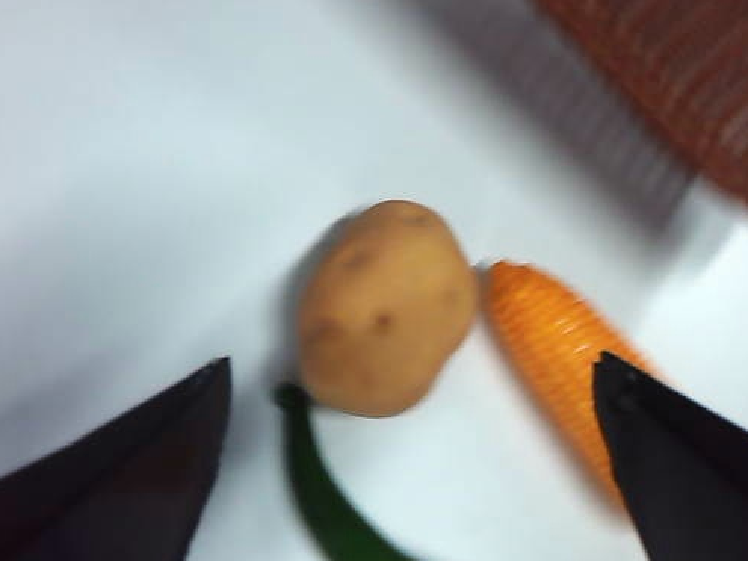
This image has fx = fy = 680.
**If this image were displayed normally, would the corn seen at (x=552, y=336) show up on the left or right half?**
Right.

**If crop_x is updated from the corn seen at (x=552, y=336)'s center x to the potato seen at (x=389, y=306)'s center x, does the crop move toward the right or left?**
Left.

